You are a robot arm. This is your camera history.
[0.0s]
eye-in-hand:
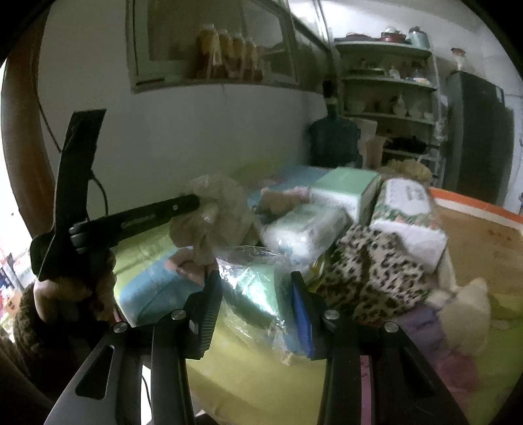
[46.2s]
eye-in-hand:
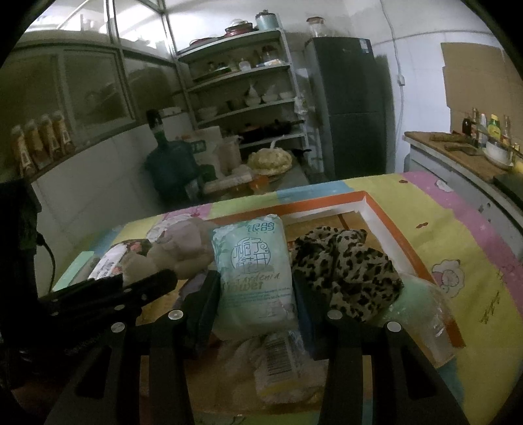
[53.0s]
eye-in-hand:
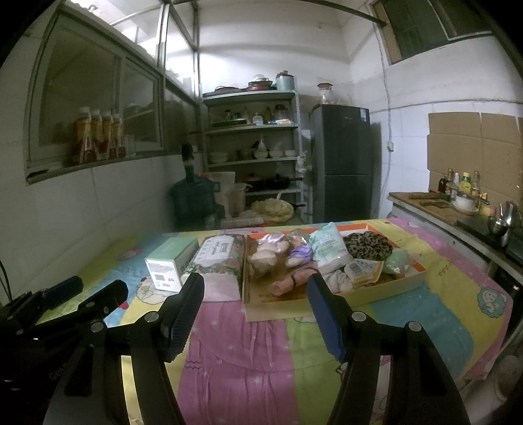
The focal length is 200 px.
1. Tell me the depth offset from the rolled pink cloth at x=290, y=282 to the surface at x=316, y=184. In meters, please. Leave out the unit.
1.873
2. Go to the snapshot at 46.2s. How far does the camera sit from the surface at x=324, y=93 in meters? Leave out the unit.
1.346
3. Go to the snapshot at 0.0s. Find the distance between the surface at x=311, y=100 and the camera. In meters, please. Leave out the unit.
0.943
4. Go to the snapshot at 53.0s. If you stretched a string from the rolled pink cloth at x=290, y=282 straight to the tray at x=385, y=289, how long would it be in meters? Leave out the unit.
0.143
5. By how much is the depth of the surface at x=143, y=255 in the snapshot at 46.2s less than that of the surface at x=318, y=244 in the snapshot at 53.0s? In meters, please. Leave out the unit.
0.076
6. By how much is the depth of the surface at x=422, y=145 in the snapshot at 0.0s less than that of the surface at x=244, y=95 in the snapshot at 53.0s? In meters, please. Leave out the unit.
0.485
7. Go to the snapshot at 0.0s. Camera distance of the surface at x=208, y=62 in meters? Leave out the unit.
0.372
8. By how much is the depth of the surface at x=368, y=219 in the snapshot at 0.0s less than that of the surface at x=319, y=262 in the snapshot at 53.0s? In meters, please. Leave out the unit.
0.093
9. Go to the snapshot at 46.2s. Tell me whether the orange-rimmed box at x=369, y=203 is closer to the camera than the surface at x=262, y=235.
No
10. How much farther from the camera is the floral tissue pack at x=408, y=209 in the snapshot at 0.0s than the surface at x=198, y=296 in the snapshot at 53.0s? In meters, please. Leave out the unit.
0.058
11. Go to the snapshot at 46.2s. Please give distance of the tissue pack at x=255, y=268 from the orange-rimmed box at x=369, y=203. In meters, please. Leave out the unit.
0.197
